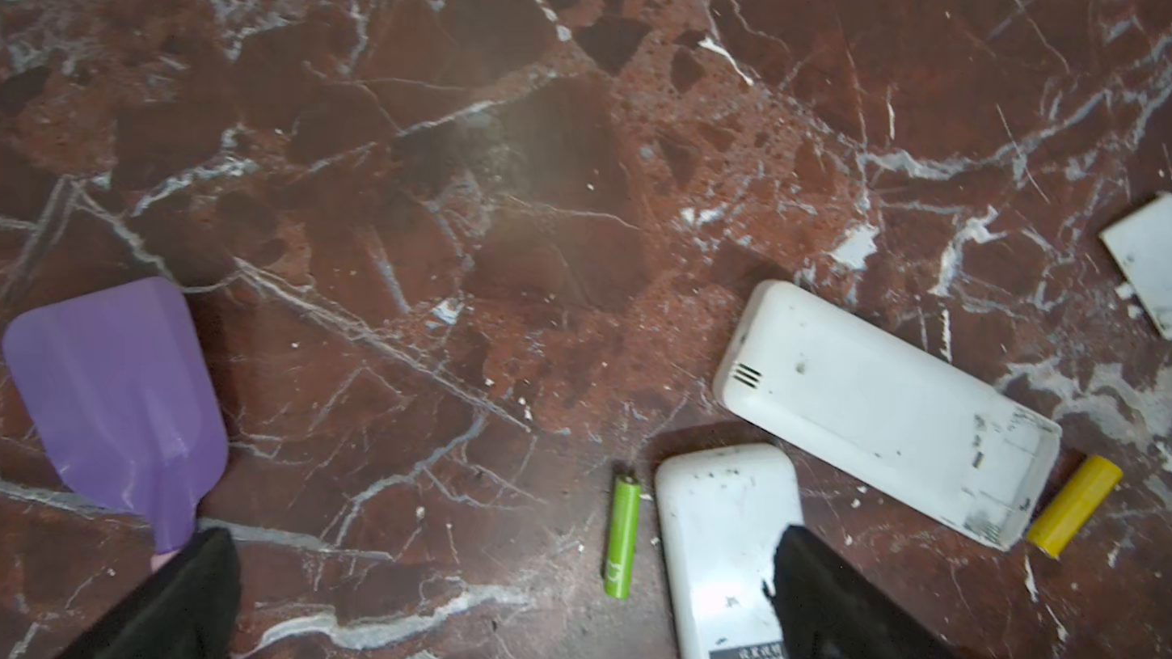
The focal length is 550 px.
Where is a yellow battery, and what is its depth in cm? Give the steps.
Position in the image: (1098, 476)
Endpoints: (1039, 547), (1108, 462)
Span in pixels = √((1108 - 1039)² + (547 - 462)²) = 109 px
Physical span ≈ 4.3 cm
Depth = focal length · physical span / span in pixels = 550 · 4.3 / 109 = 21.7 cm
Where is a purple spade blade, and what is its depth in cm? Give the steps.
Position in the image: (106, 365)
Endpoints: (45, 448), (213, 394)
Span in pixels = √((213 - 45)² + (448 - 394)²) = 176 px
Physical span ≈ 6.9 cm
Depth = focal length · physical span / span in pixels = 550 · 6.9 / 176 = 21.6 cm
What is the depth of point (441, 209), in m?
0.231
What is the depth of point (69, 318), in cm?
20.6
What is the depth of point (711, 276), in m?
0.231
